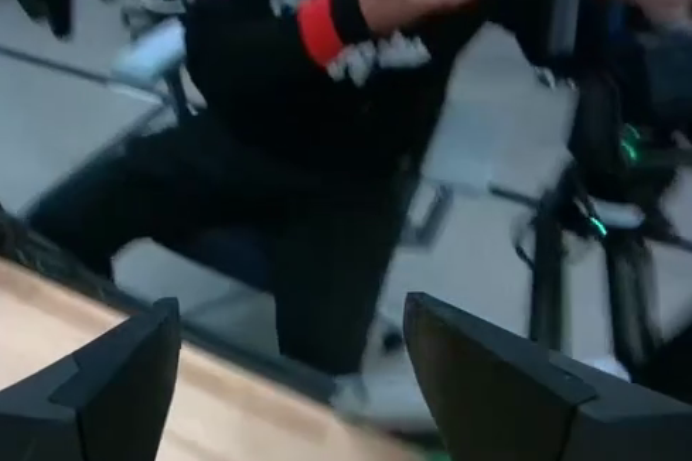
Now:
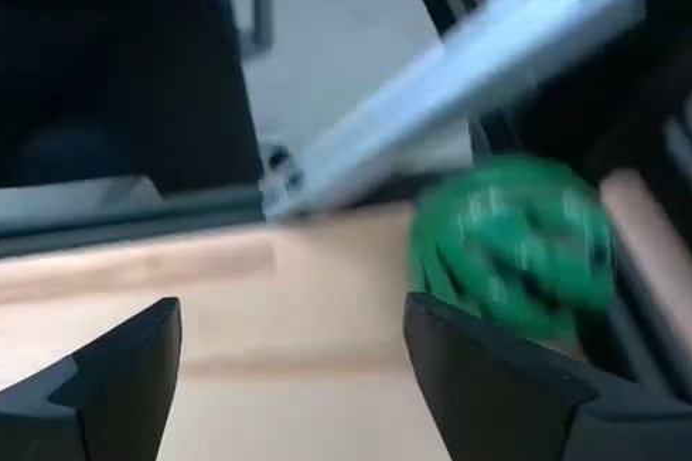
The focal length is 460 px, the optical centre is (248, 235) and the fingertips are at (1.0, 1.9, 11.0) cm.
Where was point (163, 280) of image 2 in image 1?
[248, 407]
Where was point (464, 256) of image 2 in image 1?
out of view
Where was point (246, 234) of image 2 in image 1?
[316, 409]
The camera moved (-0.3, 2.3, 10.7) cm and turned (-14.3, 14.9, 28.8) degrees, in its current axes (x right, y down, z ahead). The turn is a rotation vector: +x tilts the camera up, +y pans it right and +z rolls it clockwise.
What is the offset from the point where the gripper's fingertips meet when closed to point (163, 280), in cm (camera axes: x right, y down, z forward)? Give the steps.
In image 1: (248, 407)
Lens distortion: small, but the point shifts too little to triangulate reliably
Depth by eye ≈ 19.4 cm
Right of the camera = (x − centre x) × depth ÷ focal length = (163 − 248) × 19.4 ÷ 460 = -3.6 cm
Down from the camera = (y − centre y) × depth ÷ focal length = (280 − 235) × 19.4 ÷ 460 = 1.9 cm
Offset = (right, down, depth) − fingertips = (-3.6, 1.9, 19.4) − (1.0, 1.9, 11.0) = (-4.6, 0.0, 8.4) cm
Is that point where the fingertips would close? no
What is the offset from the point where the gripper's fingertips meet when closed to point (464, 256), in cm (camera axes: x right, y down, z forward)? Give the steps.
In image 1: out of view, so can't triangulate
Depth by eye ≈ 13.7 cm
Right of the camera = (x − centre x) × depth ÷ focal length = (464 − 248) × 13.7 ÷ 460 = 6.4 cm
Down from the camera = (y − centre y) × depth ÷ focal length = (256 − 235) × 13.7 ÷ 460 = 0.6 cm
Offset = (right, down, depth) − fingertips = (6.4, 0.6, 13.7) − (1.0, 1.9, 11.0) = (5.4, -1.3, 2.7) cm
Is that point where the fingertips would close? no
